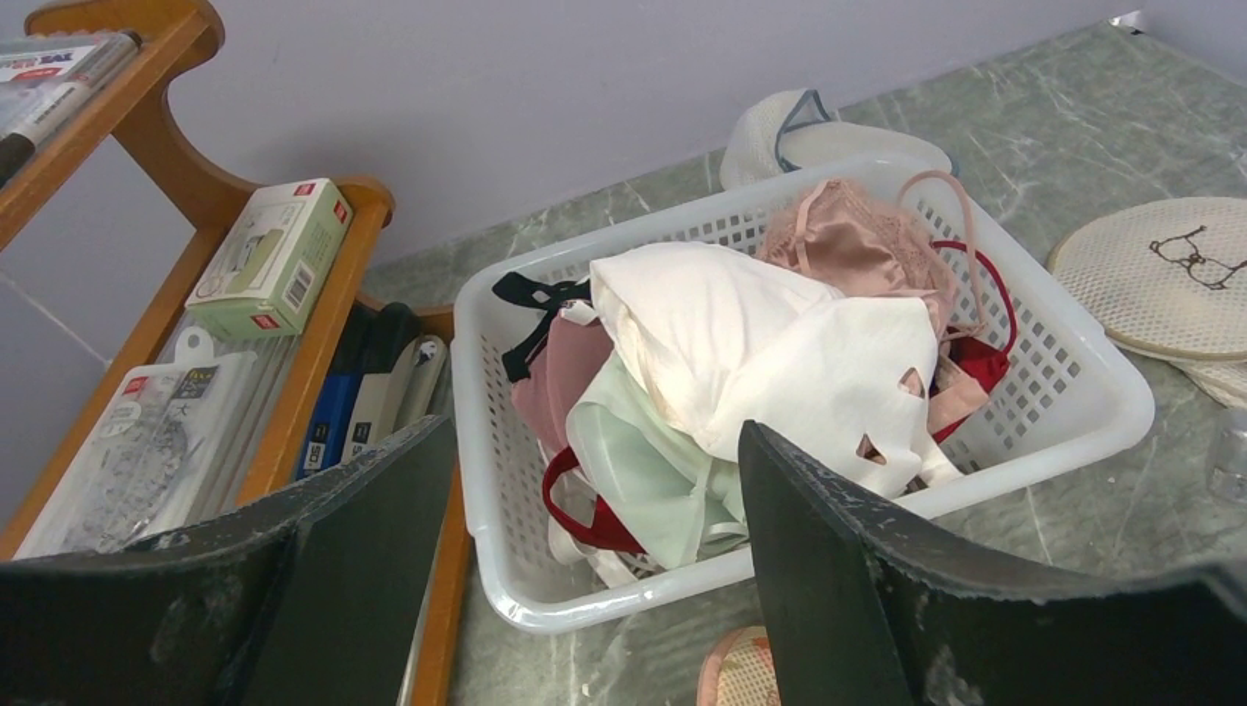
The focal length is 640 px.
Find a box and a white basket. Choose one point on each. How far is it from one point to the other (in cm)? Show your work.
Box: pixel (258, 290), depth ≈ 35.6 cm
White basket: pixel (1071, 408), depth ≈ 34.1 cm
Gap in the image plane ≈ 45.4 cm
Depth gap = 35.6 − 34.1 = 1.5 cm
Total distance = √(gap in the image plane² + depth gap²) = √(45.4² + 1.5²) = 45.4 cm
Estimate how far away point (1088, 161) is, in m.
0.568
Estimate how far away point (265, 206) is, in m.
0.408
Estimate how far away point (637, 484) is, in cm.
32.3
